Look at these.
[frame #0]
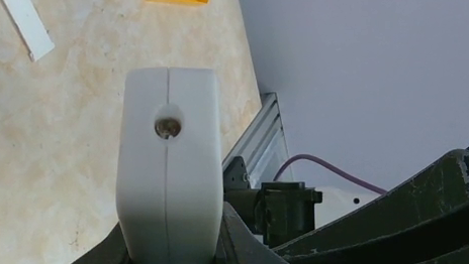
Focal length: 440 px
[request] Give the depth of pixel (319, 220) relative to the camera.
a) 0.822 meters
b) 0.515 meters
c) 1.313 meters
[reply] b)
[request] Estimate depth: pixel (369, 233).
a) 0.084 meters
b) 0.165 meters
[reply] b)
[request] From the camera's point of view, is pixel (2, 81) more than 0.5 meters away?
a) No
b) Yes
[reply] a)
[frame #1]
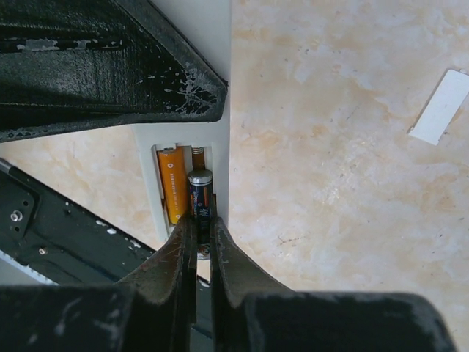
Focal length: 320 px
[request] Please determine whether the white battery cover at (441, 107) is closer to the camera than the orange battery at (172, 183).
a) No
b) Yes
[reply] a)
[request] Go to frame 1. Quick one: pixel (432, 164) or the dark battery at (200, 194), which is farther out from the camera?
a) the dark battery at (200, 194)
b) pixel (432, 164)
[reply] b)
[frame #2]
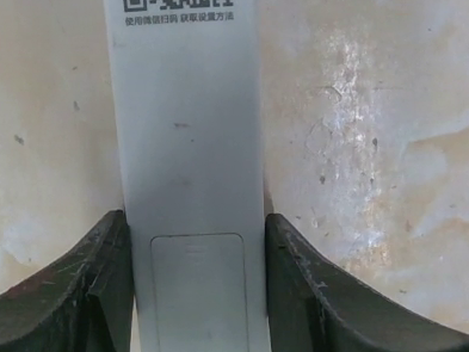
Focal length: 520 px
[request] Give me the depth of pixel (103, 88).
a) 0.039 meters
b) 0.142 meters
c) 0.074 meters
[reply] b)
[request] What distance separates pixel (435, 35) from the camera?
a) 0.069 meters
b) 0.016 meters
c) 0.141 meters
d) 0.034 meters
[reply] c)
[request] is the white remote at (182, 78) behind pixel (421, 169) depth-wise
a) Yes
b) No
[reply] b)
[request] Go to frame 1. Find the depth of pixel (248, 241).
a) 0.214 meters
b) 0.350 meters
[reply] b)
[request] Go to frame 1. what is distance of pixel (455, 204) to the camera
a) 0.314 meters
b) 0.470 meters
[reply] a)
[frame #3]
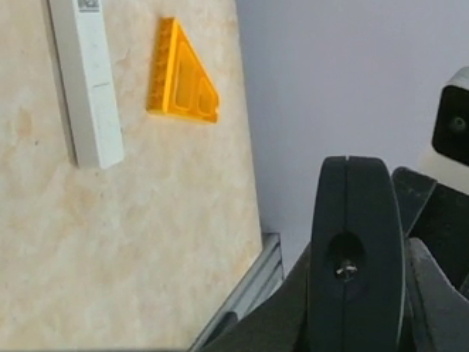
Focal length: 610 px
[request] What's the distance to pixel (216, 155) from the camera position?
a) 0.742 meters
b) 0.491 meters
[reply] a)
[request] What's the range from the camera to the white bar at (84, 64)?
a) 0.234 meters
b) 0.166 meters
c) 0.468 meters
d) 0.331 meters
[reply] c)
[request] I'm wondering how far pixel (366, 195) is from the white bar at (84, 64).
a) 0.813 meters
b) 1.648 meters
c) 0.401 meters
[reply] c)
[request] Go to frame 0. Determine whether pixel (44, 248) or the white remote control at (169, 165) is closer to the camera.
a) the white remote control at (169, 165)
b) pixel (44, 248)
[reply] a)
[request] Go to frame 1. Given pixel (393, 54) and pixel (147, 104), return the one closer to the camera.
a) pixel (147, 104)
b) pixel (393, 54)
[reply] a)
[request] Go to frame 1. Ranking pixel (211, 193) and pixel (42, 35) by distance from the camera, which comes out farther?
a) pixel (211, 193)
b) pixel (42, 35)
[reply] a)
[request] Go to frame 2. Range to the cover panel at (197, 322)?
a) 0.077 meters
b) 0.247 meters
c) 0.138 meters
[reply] c)
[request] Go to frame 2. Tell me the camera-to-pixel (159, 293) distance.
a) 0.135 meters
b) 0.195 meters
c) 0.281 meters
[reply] a)
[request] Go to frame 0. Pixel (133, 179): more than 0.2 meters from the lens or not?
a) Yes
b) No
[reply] b)
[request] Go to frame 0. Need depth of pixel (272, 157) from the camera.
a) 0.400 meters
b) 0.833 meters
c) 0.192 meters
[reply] b)
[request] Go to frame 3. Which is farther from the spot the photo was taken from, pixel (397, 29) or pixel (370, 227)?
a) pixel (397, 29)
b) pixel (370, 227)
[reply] a)
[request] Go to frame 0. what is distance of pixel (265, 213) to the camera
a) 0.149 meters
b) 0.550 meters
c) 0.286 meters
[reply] b)
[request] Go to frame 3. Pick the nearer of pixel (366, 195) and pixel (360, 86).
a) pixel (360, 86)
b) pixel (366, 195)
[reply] b)
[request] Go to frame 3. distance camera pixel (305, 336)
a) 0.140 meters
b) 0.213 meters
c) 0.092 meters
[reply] c)
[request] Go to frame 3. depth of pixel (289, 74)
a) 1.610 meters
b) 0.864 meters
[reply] b)
